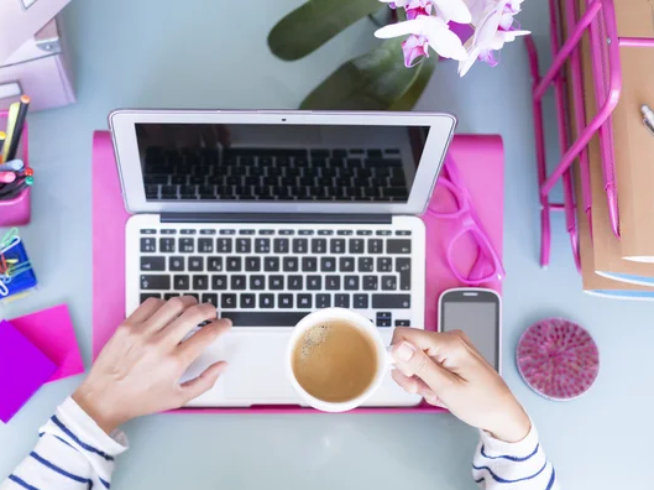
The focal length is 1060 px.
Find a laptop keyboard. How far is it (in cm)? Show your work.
Location: (282, 272)
Opposite edges: (139, 265), (411, 277)
Apparent span = √((411 - 139)² + (277 - 265)²) = 272 px
Real span ≈ 26.7 cm
Distance = focal length · real span / apparent span = 1060 · 26.7 / 272 = 104.1 cm
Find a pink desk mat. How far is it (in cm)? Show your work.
Location: (438, 232)
Opposite edges: (93, 257), (501, 220)
Apparent span = √((501 - 93)² + (257 - 220)²) = 410 px
Real span ≈ 41.0 cm
Distance = focal length · real span / apparent span = 1060 · 41.0 / 410 = 106.0 cm
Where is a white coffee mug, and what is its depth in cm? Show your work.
Location: (359, 326)
Opposite edges: (336, 411), (339, 308)
Apparent span = √((339 - 336)² + (411 - 308)²) = 103 px
Real span ≈ 8.9 cm
Distance = focal length · real span / apparent span = 1060 · 8.9 / 103 = 91.6 cm
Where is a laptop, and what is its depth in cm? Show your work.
Location: (277, 227)
Opposite edges: (126, 224), (423, 229)
Apparent span = √((423 - 126)² + (229 - 224)²) = 297 px
Real span ≈ 29.0 cm
Distance = focal length · real span / apparent span = 1060 · 29.0 / 297 = 103.5 cm
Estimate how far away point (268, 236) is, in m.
1.044
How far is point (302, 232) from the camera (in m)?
1.045
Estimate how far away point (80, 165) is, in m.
1.090
